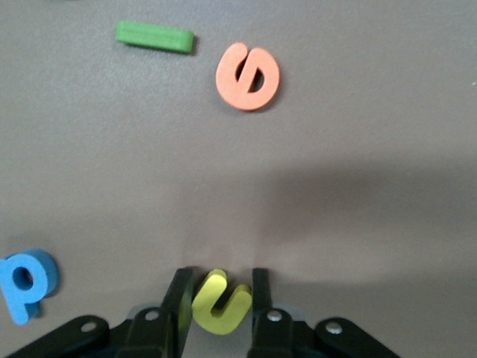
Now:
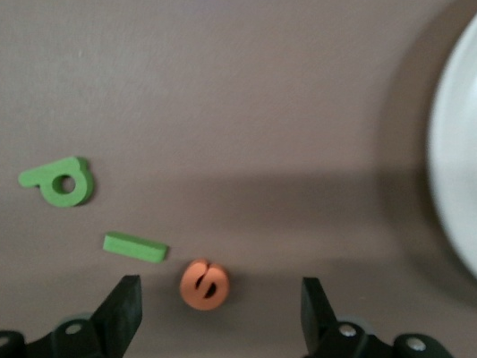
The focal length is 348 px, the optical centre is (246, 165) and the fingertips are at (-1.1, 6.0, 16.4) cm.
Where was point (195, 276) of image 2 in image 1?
[234, 61]
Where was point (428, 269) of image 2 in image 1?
out of view
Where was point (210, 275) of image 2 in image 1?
[253, 57]
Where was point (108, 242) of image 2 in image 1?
[122, 26]
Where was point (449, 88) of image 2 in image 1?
out of view
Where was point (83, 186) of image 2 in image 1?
out of view
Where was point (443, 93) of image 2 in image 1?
out of view
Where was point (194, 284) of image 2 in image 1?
[233, 72]
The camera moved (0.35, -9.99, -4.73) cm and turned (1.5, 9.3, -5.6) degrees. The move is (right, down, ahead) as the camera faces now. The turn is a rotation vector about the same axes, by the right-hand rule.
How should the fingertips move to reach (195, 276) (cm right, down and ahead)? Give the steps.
In image 1: (234, 61)
Lens distortion: small
Corrected for the turn = (234, 61) rotated by (-1.5, -9.3, 5.6) degrees = (187, 66)
Parallax in y = 66 − 276 = -210 px
Pixels from centre = 66 − 165 = -99 px
Depth = (focal length × move down − pixels from centre × move ahead) / parallax = (348 × (-9.99) − (-99) × (-4.73)) / (-210) = (-3476.52 − 468.27) / (-210) = -3944.79 / (-210) = 18.8 cm
Right of the camera = (x − centre x) × depth / focal length = (195 − 246) × 18.8 / 348 = -2.8 cm
Down from the camera = (y − centre y) × depth / focal length = (276 − 165) × 18.8 / 348 = 6.0 cm
From the fingertips = (right, down, depth) − fingertips = (-2.8, 6.0, 18.8) − (-1.1, 6.0, 16.4) = (-1.7, 0.0, 2.4) cm
Between the fingers? no
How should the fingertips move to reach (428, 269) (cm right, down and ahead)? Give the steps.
In image 1: out of view, so can't triangulate
Estimated depth ≈ 19.8 cm
Right of the camera ≈ 10.5 cm
Down from the camera ≈ 6.0 cm
From the fingertips = (right, down, depth) − fingertips = (10.5, 6.0, 19.8) − (-1.1, 6.0, 16.4) = (11.6, 0.0, 3.4) cm
Between the fingers? no
